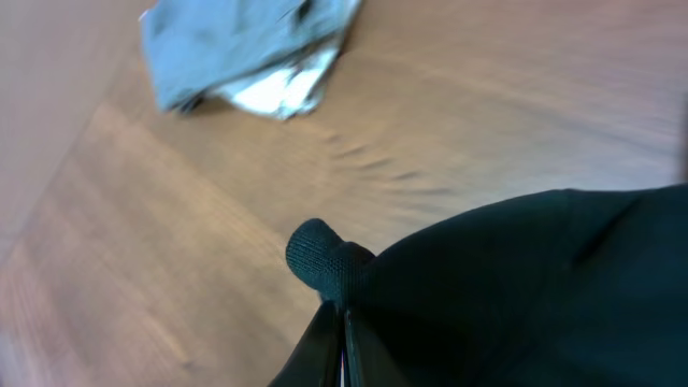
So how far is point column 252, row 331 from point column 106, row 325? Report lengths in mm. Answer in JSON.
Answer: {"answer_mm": 237}
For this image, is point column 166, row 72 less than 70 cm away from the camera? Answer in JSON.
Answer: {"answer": true}
